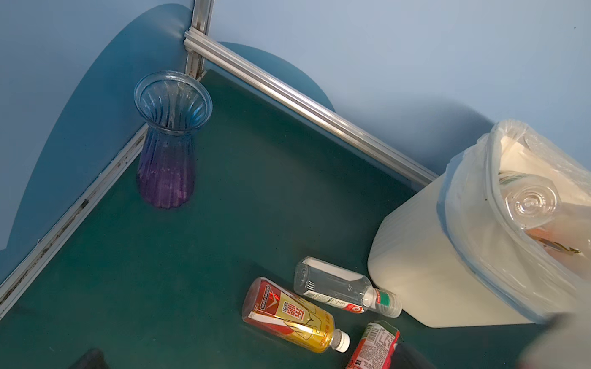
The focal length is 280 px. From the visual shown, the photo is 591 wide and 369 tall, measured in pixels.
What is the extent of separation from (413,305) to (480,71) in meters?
0.424

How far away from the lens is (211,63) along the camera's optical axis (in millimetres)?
697

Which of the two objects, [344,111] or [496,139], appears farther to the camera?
[344,111]

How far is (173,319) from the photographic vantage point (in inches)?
16.53

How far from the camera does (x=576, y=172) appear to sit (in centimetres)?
53.3

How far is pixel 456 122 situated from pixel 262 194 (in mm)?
432

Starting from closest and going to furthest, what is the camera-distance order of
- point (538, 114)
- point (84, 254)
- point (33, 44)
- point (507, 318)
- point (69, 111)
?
point (33, 44) < point (69, 111) < point (84, 254) < point (507, 318) < point (538, 114)

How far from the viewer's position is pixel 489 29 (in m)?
0.533

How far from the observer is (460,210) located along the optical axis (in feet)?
1.434

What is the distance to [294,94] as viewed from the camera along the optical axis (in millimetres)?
661

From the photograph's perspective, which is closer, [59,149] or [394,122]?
[59,149]

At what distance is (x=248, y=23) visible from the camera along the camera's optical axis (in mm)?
606

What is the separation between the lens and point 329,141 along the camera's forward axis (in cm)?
75.4

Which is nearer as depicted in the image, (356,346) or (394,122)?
(356,346)

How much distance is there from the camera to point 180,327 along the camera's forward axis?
0.420 metres

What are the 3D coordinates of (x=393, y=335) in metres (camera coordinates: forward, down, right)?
(0.518, 0.242, 0.162)

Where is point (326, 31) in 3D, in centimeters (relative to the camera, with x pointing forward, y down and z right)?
(58.6, -28.2, 5.6)

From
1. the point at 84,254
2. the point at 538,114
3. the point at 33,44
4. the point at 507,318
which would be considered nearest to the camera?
the point at 33,44

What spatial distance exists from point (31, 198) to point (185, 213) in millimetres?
232

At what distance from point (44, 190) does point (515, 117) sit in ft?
2.726

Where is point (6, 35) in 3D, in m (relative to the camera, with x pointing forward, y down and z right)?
(0.227, -0.133, -0.272)

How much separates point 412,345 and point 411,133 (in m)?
0.419

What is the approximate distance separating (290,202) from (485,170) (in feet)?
1.073
